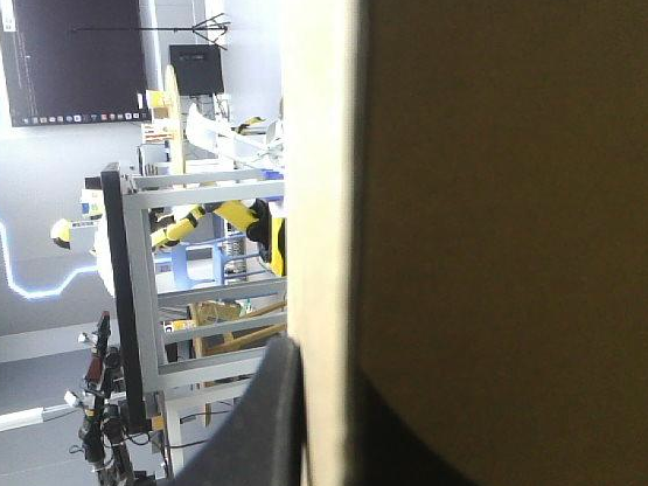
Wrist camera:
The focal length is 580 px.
1. What's the camera depth reading for the surface at (x=124, y=235), in m?
1.97
2. Need depth of the surface at (x=250, y=229) from the camera. Answer in m.
5.39
3. From where the camera sits, does the surface at (x=119, y=261) lie nearer than the surface at (x=41, y=82)?
Yes.
4. Which one is more in the foreground, the surface at (x=246, y=1) or the surface at (x=65, y=140)?
surface at (x=246, y=1)
5. Where along the depth axis is the surface at (x=33, y=104), counting from the camera, in m?
5.61
